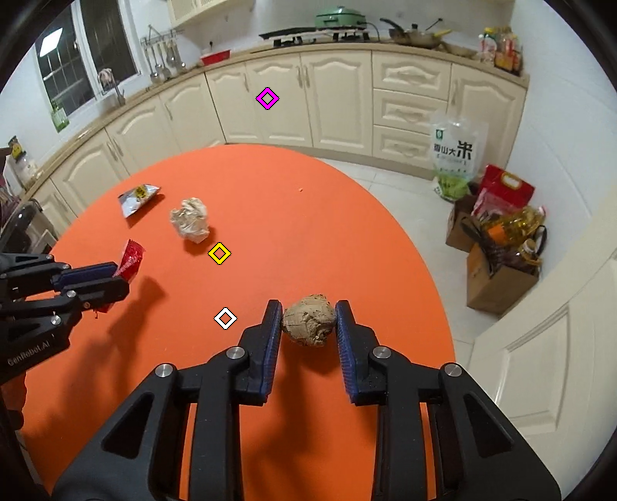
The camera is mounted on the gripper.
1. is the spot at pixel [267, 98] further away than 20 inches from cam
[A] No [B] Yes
B
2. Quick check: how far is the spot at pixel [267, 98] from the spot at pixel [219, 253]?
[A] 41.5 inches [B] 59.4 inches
B
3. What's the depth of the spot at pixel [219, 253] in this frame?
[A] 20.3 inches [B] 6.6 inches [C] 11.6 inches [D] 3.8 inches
B
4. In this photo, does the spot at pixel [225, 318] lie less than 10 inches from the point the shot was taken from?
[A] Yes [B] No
A
